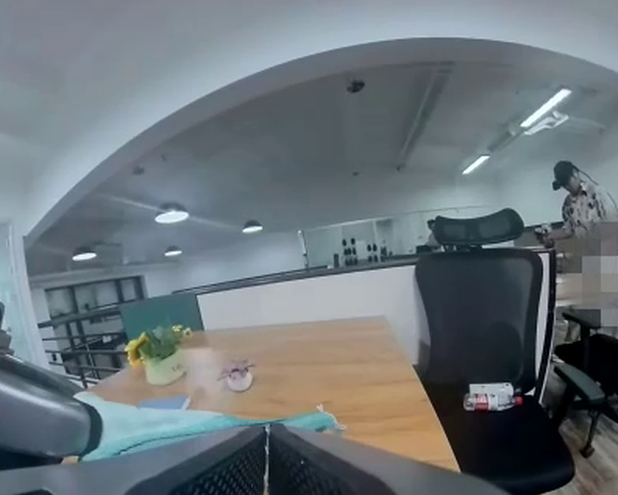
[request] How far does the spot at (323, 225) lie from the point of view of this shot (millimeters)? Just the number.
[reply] 6759
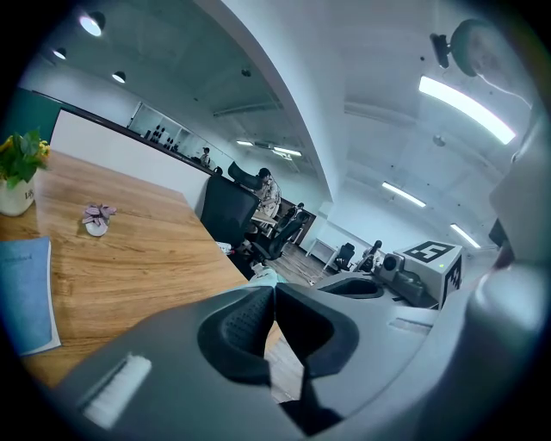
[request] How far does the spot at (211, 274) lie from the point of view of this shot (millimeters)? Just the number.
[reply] 341
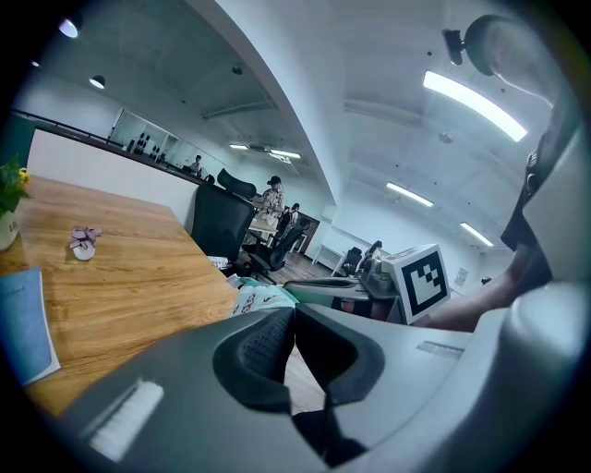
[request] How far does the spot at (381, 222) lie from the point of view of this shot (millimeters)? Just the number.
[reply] 3852
